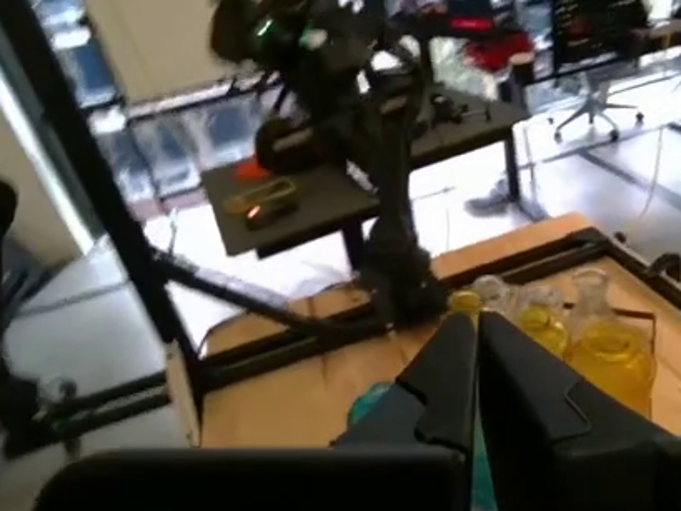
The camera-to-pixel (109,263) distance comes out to 3.64 m.
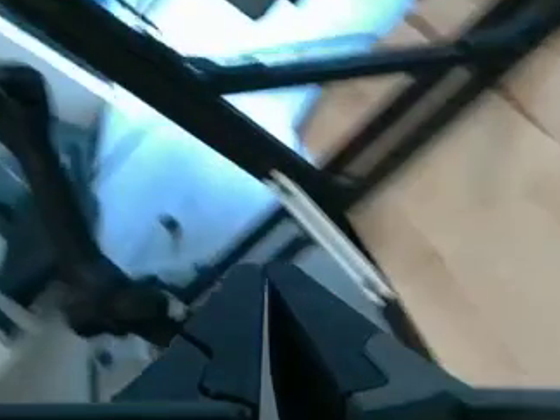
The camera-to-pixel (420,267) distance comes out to 0.53 m.
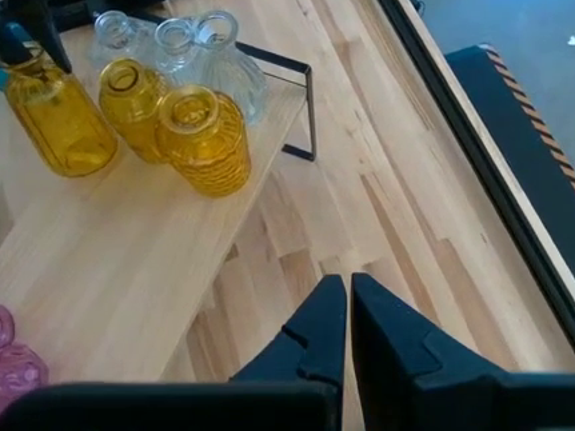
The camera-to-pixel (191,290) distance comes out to 0.38 m.
